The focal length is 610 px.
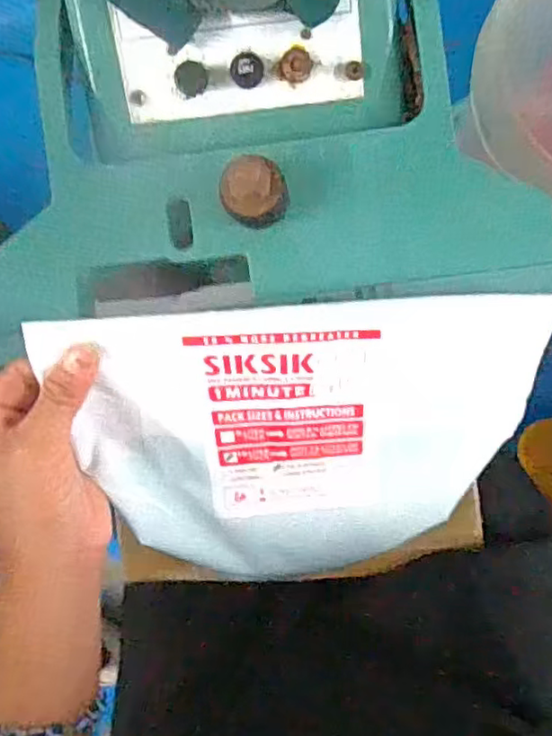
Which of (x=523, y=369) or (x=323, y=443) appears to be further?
(x=323, y=443)

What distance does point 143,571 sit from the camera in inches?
18.61

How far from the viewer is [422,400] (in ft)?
1.059

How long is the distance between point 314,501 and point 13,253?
0.217m

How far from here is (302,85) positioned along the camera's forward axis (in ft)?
1.092

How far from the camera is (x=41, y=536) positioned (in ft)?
0.957

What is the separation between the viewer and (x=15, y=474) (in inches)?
11.49

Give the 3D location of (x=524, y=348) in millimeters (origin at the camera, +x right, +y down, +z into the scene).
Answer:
(124, -10, 298)

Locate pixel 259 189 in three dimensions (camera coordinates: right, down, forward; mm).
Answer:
(-8, -85, 286)

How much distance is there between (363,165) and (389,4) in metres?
0.091

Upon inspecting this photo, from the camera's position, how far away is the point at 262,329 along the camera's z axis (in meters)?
0.290

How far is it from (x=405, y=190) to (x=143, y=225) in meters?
0.139

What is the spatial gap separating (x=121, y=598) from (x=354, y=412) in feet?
0.833

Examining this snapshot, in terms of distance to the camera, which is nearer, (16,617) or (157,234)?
(16,617)

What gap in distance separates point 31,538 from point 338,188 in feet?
0.752

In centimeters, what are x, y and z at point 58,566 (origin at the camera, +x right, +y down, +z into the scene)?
(-10.3, 9.5, 29.6)

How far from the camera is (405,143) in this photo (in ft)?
1.031

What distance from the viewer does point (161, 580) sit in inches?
18.83

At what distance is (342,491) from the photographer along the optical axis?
1.195 ft
